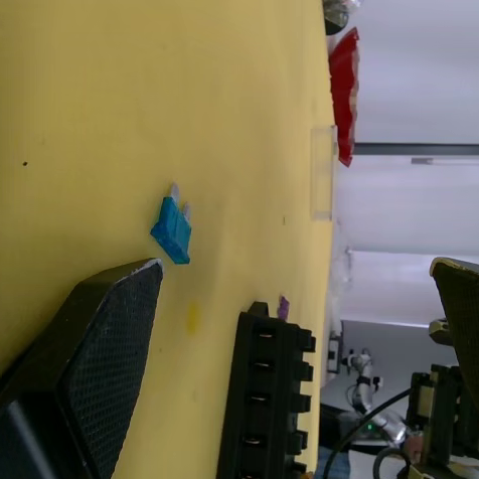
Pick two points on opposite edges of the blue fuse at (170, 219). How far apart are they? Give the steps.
Actual span ~ 2.1 cm
Edge pixels: (169, 255), (172, 185)
Apparent span = sqrt((172 - 169)**2 + (255 - 185)**2) = 70 px
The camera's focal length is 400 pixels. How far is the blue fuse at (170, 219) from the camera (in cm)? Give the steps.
Depth = focal length * actual span / apparent span = 400 * 2.1 / 70 = 12.0 cm
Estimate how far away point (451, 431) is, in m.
0.26
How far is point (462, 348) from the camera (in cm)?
8.6
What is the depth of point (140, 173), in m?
0.11
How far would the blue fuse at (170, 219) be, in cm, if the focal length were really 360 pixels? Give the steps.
Depth = focal length * actual span / apparent span = 360 * 2.1 / 70 = 10.8 cm
